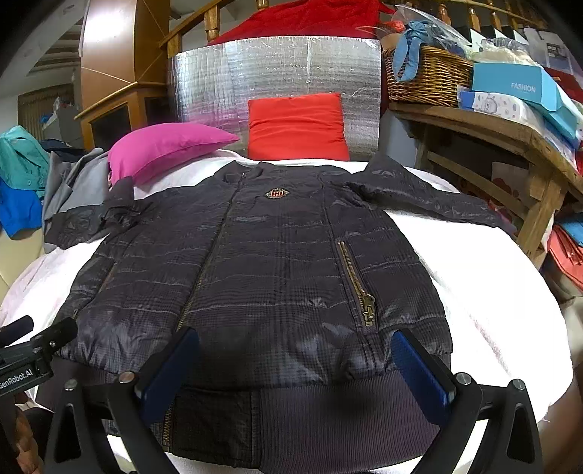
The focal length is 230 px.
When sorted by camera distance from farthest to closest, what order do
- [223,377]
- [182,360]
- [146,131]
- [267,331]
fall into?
[146,131] → [267,331] → [223,377] → [182,360]

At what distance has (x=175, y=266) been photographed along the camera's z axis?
26.4 cm

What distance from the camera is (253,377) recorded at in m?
0.14

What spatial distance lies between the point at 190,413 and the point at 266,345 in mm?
83

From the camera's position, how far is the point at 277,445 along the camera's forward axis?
107mm

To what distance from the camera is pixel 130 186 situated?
0.45 metres

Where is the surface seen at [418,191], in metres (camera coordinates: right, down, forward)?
(0.237, -0.090, 0.384)

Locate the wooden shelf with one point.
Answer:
(515, 138)

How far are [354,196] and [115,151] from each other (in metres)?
0.71

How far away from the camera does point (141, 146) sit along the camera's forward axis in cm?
51.3

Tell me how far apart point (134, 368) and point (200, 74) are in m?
1.17

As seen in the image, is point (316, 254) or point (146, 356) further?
point (316, 254)

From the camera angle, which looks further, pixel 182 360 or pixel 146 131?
pixel 146 131

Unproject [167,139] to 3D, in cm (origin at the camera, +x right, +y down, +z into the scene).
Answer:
(-34.4, -28.4, 54.5)

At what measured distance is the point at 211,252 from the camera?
11.36 inches

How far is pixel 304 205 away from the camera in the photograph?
392mm

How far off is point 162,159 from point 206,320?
0.55 m

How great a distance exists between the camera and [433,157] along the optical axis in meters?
0.92
